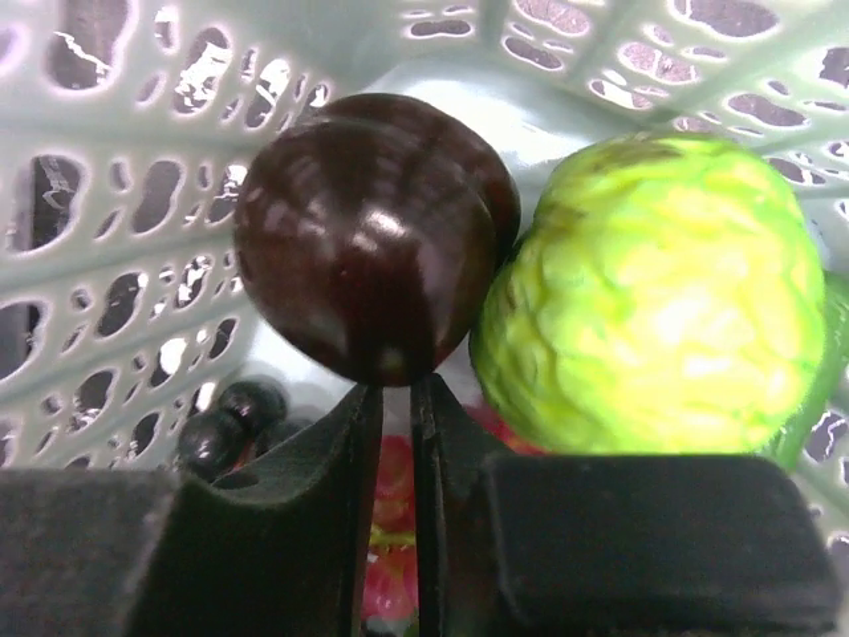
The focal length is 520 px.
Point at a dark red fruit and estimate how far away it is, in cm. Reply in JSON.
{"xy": [378, 209], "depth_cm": 9.3}
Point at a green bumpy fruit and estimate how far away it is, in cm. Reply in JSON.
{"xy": [653, 324], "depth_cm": 8.6}
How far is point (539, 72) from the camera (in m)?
0.138
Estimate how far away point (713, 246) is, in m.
0.088
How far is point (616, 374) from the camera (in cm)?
8.9
